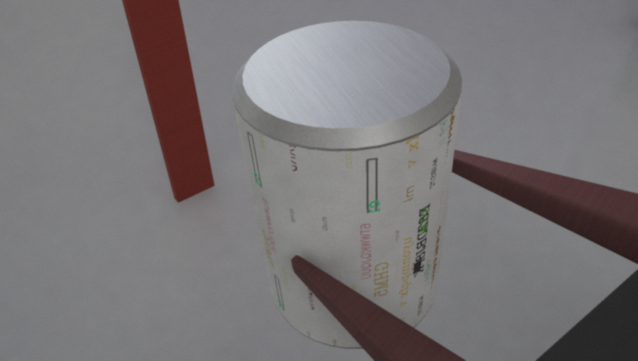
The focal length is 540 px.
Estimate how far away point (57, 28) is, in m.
3.230
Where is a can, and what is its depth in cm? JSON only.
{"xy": [350, 165], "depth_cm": 15.3}
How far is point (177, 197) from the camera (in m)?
2.043
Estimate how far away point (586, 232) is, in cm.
19.2
